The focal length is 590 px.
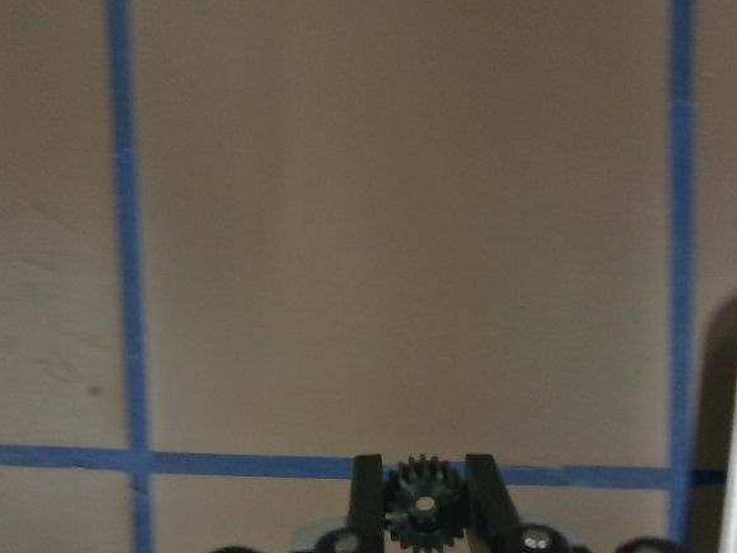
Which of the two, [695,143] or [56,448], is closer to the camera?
[695,143]

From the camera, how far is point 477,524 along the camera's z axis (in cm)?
13.5

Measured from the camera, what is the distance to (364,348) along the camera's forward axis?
0.858 feet

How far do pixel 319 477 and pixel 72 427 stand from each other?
0.115 m

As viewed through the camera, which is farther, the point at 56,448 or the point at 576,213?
the point at 56,448

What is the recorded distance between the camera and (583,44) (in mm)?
246

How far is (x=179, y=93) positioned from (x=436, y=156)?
4.43 inches

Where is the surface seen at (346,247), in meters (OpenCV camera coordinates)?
(-0.009, -0.013, 0.258)

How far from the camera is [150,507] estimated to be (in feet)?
0.895

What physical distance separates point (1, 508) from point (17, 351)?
0.247ft

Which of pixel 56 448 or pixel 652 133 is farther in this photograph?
pixel 56 448

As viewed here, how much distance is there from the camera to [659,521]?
0.262 m

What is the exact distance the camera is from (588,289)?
0.835 feet

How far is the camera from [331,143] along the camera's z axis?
254 mm

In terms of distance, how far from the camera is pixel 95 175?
0.854ft

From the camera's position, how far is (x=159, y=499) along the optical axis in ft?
0.893

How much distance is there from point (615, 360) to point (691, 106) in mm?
112

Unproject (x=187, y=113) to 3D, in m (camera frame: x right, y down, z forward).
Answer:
(-0.077, -0.070, 0.256)

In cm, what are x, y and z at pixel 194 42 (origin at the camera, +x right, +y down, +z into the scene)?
(-7.3, -9.9, 25.3)

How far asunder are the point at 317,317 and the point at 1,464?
0.162 m

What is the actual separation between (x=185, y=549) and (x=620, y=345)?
0.710ft
